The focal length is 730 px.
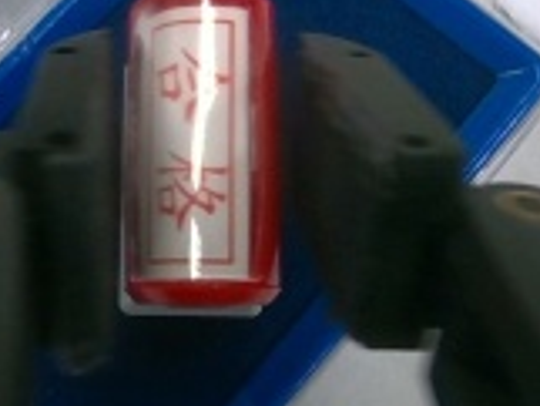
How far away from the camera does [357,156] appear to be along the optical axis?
3.36 inches

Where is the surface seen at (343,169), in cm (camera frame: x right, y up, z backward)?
(0.8, 0.4, -8.9)

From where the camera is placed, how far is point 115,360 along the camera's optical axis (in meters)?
0.13

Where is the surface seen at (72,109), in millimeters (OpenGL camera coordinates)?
(-25, 12, -88)

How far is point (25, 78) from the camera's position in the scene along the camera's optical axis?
0.439 ft

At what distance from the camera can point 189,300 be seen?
3.87 inches

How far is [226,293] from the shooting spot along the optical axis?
0.325 feet

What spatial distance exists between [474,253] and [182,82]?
0.147 feet

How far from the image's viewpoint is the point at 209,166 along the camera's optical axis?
0.323 feet

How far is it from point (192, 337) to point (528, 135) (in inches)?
3.32

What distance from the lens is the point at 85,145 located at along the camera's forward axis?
8.1cm

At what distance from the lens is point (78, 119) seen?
3.39 inches

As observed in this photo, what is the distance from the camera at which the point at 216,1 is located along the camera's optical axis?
0.332 ft

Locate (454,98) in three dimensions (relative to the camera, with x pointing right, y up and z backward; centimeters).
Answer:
(3.5, 2.0, -14.7)
